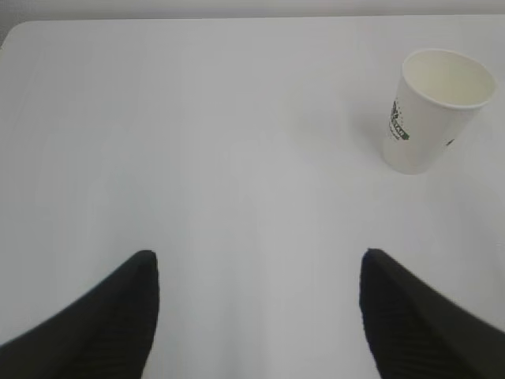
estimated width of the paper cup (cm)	7.8
